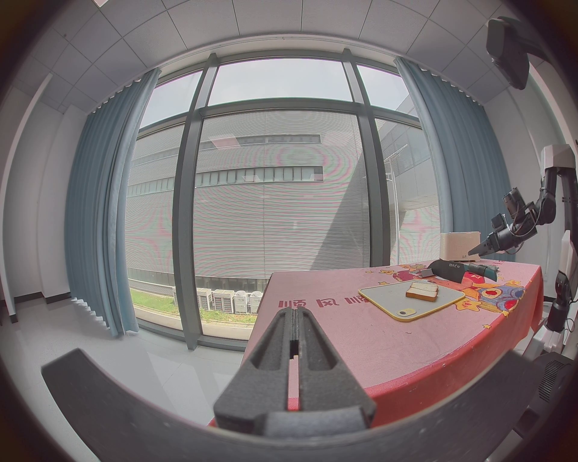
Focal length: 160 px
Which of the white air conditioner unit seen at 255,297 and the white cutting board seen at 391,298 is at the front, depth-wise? the white cutting board
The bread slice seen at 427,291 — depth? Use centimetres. 31.1 cm
